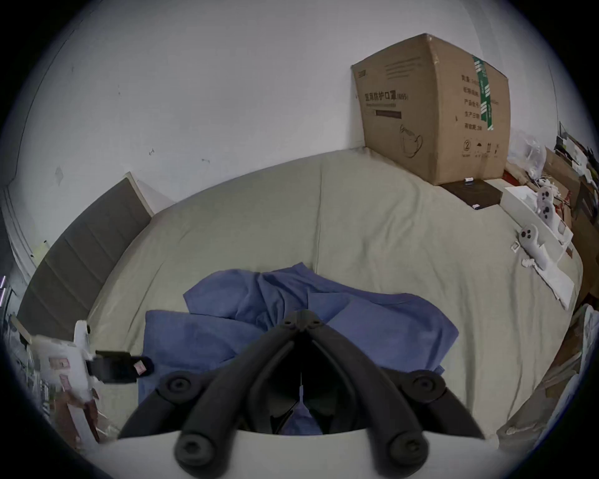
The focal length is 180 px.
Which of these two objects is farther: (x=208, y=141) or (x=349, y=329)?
(x=208, y=141)

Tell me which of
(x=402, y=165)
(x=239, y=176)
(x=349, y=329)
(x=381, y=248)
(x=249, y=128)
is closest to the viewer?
(x=349, y=329)

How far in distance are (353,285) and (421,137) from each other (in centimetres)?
54.4

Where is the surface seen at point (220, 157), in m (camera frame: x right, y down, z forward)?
(-0.451, -0.471, 0.877)

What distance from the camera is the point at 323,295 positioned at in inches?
10.42

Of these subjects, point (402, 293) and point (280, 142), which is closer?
point (402, 293)

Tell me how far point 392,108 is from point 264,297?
2.578 feet

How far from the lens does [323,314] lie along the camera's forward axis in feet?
0.79

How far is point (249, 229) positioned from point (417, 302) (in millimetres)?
419

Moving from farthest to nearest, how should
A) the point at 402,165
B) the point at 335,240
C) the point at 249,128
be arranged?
the point at 249,128 > the point at 402,165 > the point at 335,240

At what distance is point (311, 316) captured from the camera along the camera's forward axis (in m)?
0.10

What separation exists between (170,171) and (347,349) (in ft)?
4.07

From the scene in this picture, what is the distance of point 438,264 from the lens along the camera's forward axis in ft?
0.83

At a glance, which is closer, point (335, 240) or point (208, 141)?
point (335, 240)

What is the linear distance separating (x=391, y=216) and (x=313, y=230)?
18.7 cm

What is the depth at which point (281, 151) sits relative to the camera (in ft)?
2.98

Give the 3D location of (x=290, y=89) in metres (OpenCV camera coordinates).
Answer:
(-0.045, -0.774, 0.693)

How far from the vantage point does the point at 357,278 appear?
0.28 metres

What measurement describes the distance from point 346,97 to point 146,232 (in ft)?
4.40

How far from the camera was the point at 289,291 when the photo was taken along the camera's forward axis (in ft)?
0.96

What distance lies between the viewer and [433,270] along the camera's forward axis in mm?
247

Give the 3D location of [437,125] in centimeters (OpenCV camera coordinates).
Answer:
(39.9, -33.1, 33.8)

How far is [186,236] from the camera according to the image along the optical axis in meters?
0.55
